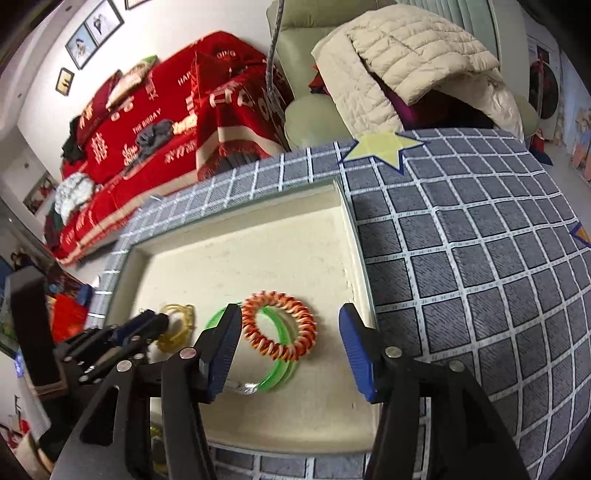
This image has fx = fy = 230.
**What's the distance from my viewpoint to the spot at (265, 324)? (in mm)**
173

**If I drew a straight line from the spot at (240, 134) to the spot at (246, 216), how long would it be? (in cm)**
63.7

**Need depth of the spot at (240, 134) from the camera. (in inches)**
28.5

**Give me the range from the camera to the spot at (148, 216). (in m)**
0.370

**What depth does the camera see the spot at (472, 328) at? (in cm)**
11.7

